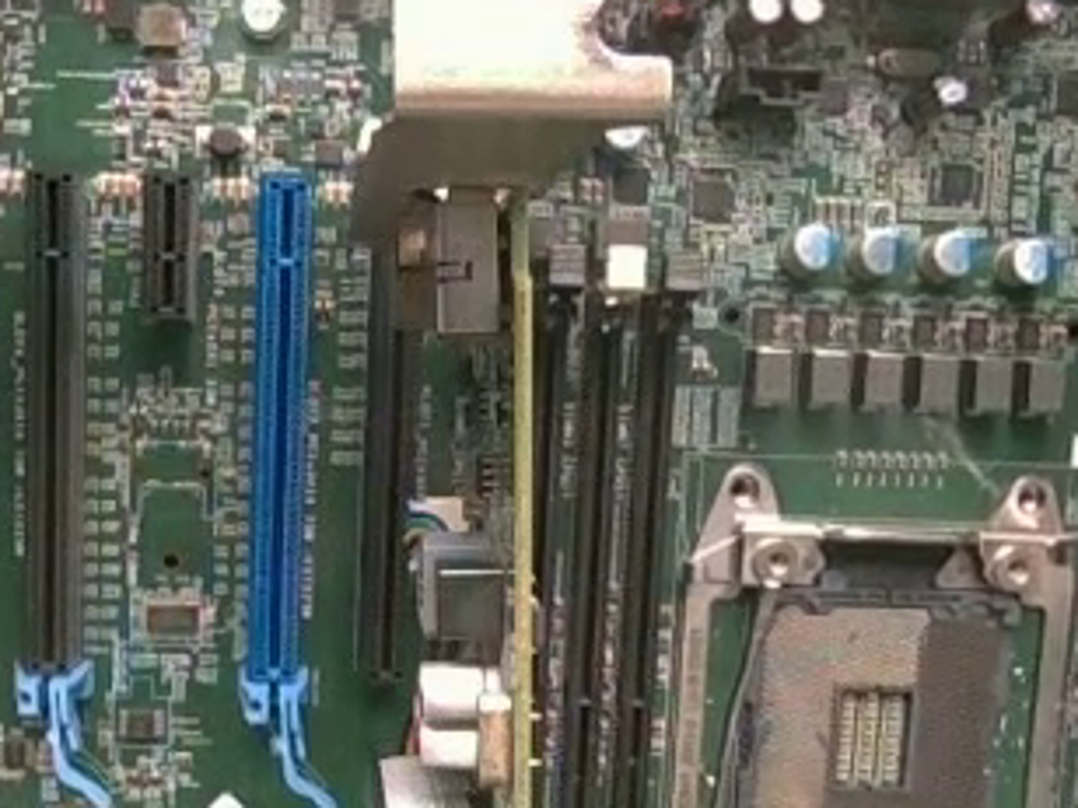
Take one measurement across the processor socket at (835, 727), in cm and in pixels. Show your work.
Actual span ≈ 7.7 cm
Edge pixels: (673, 719), (1058, 738)
Apparent span = sqrt((1058 - 673)^2 + (738 - 719)^2) = 385 px
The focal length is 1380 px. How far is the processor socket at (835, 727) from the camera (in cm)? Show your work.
Depth = focal length * actual span / apparent span = 1380 * 7.7 / 385 = 27.6 cm
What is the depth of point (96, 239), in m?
0.25
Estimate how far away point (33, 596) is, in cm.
25.4
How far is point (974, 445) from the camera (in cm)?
26.1
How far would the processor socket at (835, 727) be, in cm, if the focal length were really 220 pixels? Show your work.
Depth = focal length * actual span / apparent span = 220 * 7.7 / 385 = 4.4 cm
